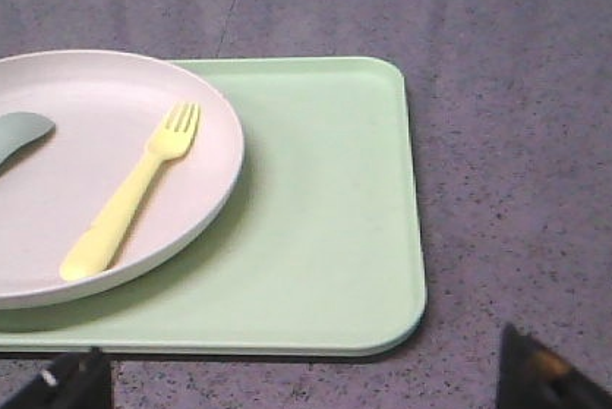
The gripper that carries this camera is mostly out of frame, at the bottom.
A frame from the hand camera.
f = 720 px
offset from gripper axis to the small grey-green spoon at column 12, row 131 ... Left by 17.8 centimetres and down by 4.8 centimetres.
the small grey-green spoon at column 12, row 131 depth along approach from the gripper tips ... 34.6 centimetres.
